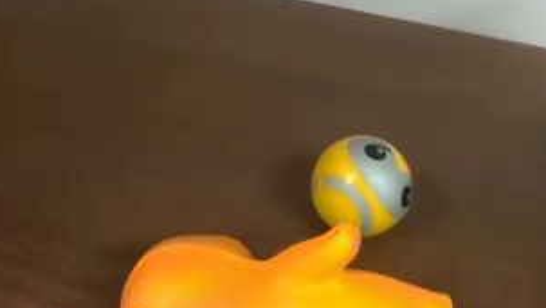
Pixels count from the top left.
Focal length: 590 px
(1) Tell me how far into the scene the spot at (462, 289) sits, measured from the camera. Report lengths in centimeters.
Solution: 31.0 cm
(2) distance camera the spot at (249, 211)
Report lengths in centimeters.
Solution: 35.7 cm
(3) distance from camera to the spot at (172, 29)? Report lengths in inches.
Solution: 21.5 in
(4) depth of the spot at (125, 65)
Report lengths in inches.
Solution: 19.3 in
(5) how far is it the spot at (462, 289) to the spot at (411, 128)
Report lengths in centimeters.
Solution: 15.3 cm
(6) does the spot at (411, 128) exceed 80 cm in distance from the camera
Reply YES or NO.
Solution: NO
